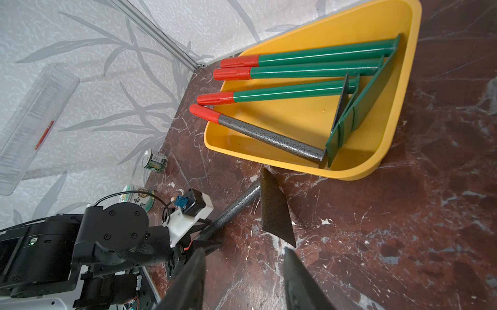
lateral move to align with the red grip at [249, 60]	Right: 0.011 meters.
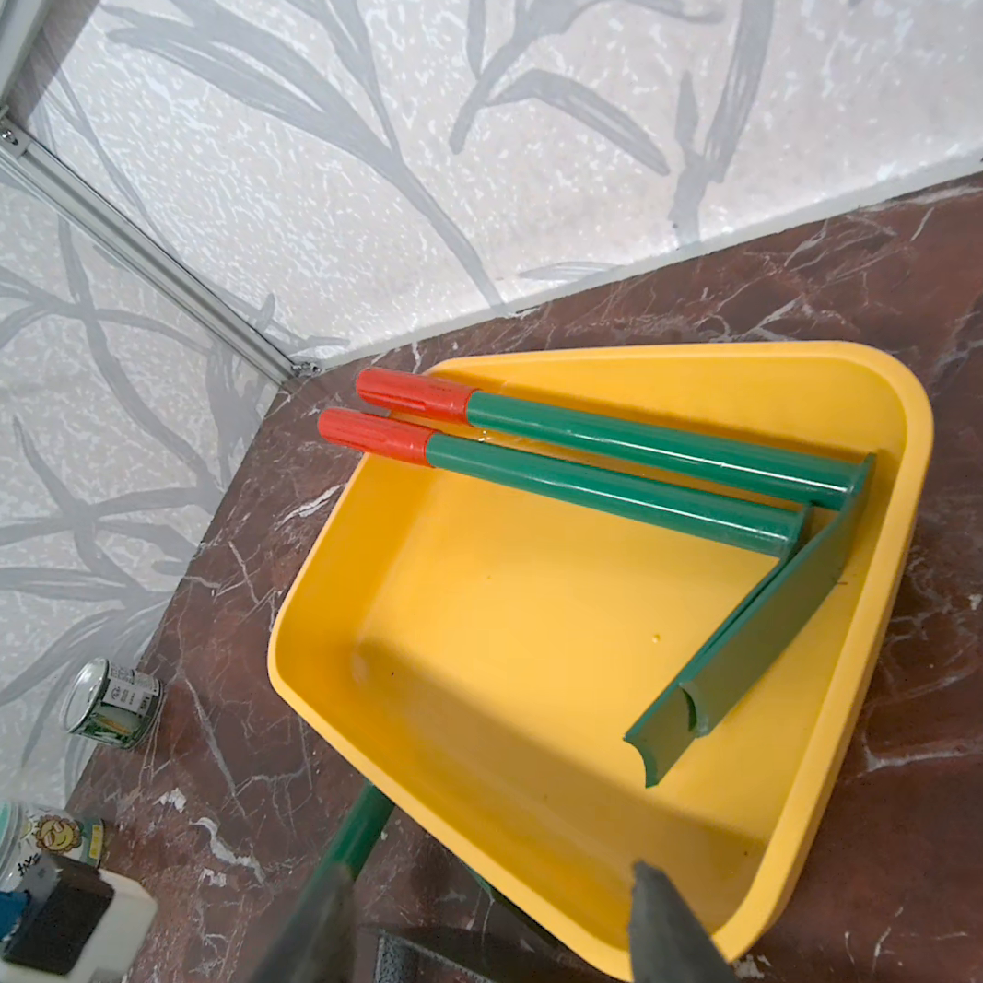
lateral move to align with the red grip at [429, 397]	Left: 0.042 meters.
